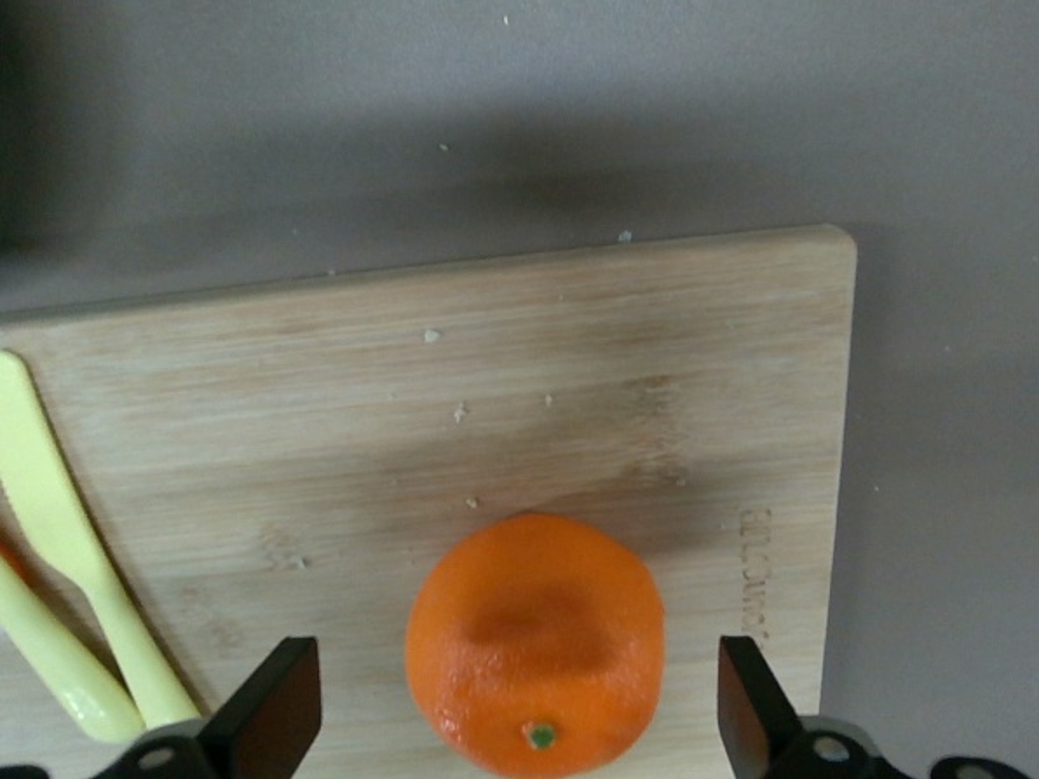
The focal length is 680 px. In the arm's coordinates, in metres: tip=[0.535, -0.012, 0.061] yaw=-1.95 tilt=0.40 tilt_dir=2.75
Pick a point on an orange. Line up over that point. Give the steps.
Orange: at (534, 647)
Spot straight below the gripper: (522, 631)
Offset right in the picture ≈ 0.003 m
Offset up in the picture ≈ -0.003 m
Picture right, in the arm's axes = (cos(yaw), sin(yaw)) = (cos(-1.95), sin(-1.95)) = (-0.370, -0.929)
Picture up, in the arm's axes = (-sin(yaw), cos(yaw)) = (0.929, -0.370)
Move = offset right × picture right + offset up × picture up = 0.003 × (-0.370, -0.929) + (-0.003) × (0.929, -0.370) = (-0.004, -0.002) m
Target = tip + move = (0.535, -0.012) + (-0.004, -0.002) = (0.531, -0.014) m
Length of the move = √((-0.004)² + (-0.002)²) = 0.004 m
Lined up to begin with (within 0.02 m)? 0.004 < 0.02, so yes
